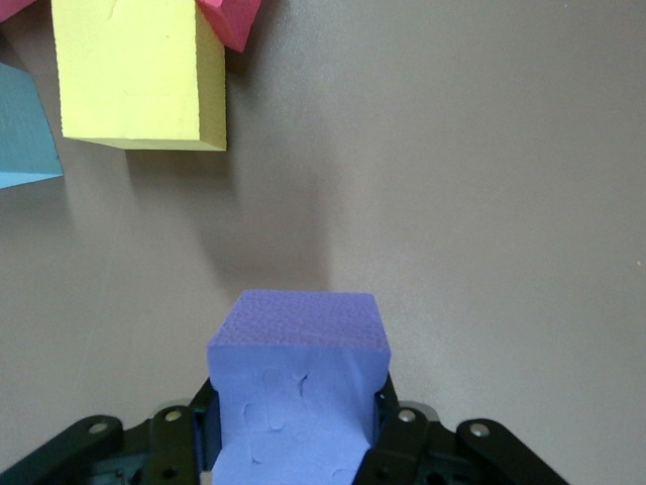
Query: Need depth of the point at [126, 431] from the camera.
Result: 114mm
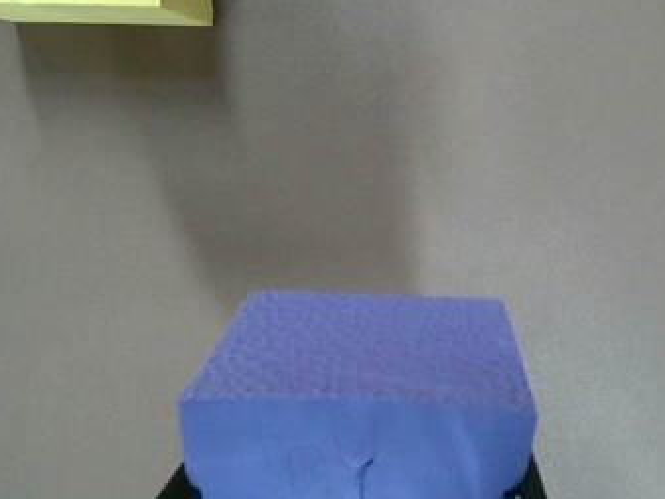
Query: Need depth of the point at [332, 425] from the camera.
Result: 130mm
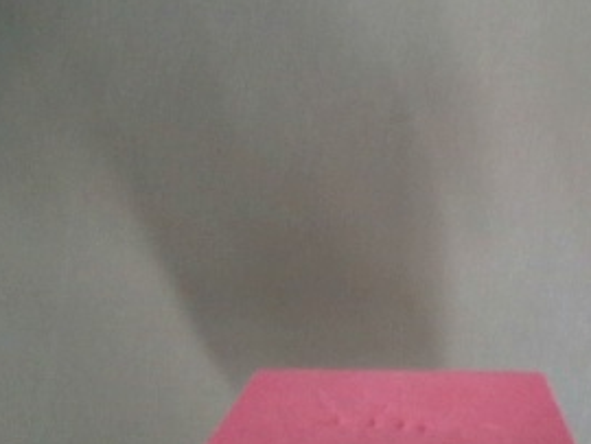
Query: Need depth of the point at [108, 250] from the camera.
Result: 260mm
